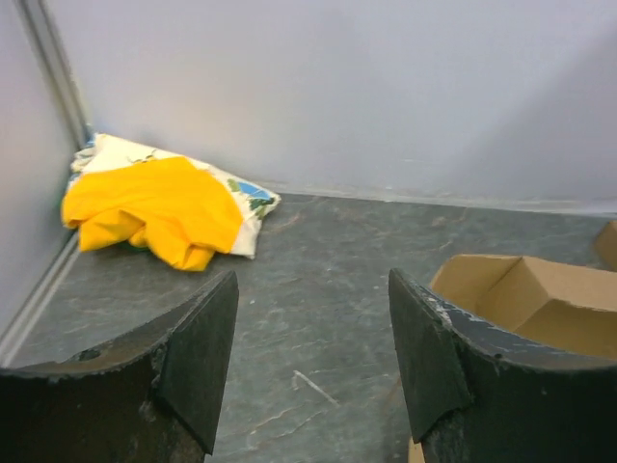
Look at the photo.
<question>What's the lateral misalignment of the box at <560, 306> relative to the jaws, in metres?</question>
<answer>right 0.19 metres</answer>
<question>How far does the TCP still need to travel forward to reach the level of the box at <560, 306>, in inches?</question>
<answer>2 inches</answer>
